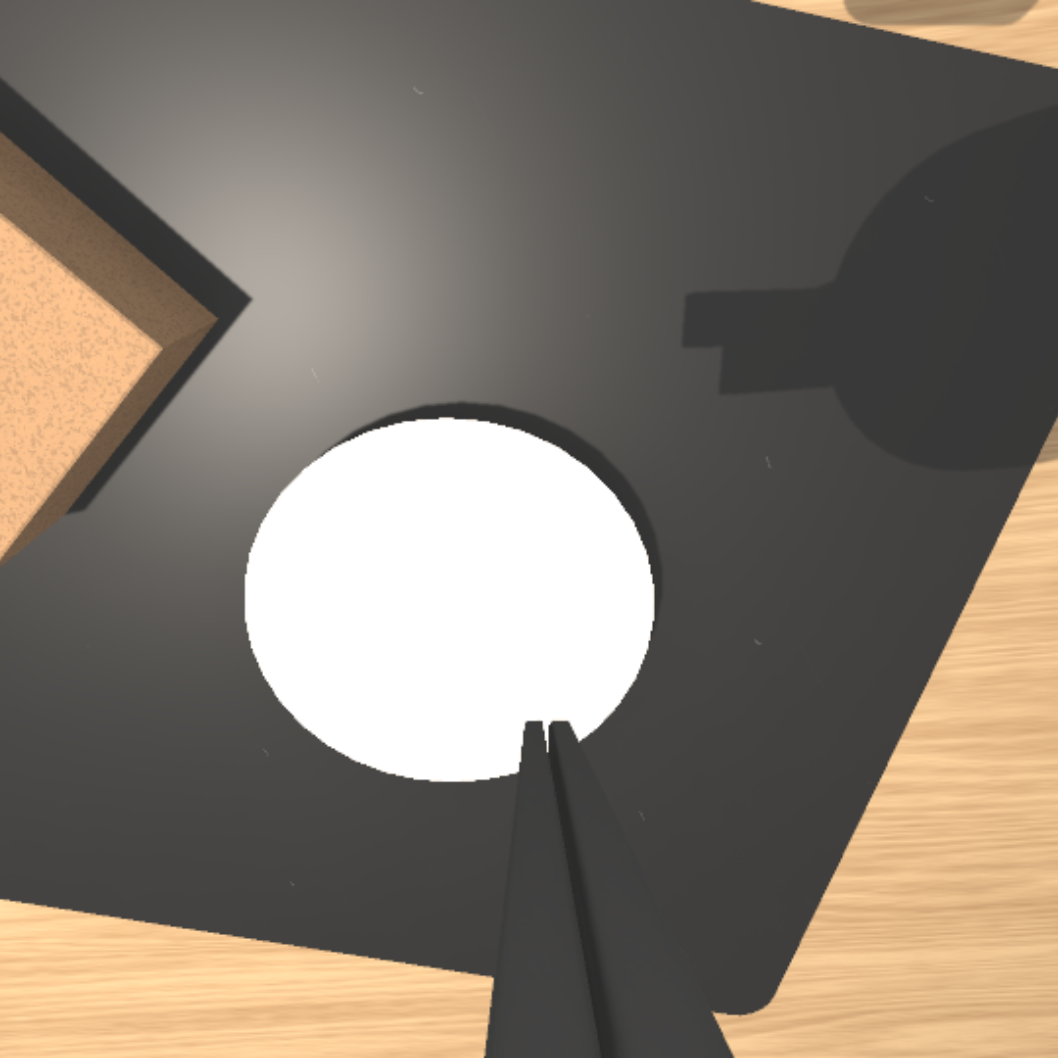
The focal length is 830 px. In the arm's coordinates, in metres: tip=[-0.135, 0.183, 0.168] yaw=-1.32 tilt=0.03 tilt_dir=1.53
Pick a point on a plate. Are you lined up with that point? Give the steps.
Plate: at (447, 598)
Going straight down, the gripper lands at: (500, 412)
Error right in the image ≈ -0.021 m
Error up in the image ≈ -0.068 m
Image right, in the arm's axes = (cos(yaw), sin(yaw)) = (cos(-1.32), sin(-1.32)) = (0.248, -0.969)
Image up, in the arm's axes = (-sin(yaw), cos(yaw)) = (0.969, 0.248)
Move = error right * image right + error up * image up = -0.021 * (0.248, -0.969) + (-0.068) * (0.969, 0.248) = (-0.071, 0.003) m
New position = tip + move = (-0.135, 0.183) + (-0.071, 0.003) = (-0.206, 0.186) m
Length of the move = sqrt((-0.071)^2 + 0.003^2) = 0.071 m
Lined up (within 0.02 m)? 0.071 >= 0.02, so no
